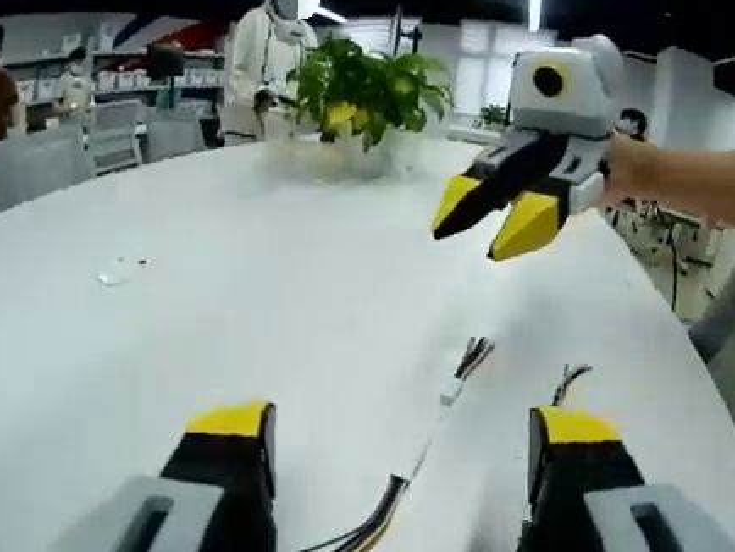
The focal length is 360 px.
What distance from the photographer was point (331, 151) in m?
0.719

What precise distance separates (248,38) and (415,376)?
1.659m

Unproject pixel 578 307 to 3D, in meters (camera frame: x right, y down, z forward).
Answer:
(0.211, 0.036, 0.316)

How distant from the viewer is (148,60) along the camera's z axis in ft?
9.764

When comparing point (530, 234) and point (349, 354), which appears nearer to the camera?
point (530, 234)

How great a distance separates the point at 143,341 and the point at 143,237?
0.237 m

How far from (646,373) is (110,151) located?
308.8 cm

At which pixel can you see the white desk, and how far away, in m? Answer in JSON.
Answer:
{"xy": [127, 347], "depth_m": 0.229}

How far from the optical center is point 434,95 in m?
0.701

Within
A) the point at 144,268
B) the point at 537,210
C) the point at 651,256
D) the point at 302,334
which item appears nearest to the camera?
the point at 537,210

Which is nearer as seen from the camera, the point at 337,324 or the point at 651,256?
the point at 337,324

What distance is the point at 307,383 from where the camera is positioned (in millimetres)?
223

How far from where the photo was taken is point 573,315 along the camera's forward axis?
0.302 meters

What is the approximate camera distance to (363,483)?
160mm

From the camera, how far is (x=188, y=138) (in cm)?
232.5

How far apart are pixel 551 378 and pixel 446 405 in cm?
8.5

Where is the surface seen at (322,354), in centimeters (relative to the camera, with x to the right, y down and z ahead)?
(-3.2, 5.6, 25.0)

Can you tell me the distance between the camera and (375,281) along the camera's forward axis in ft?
1.150
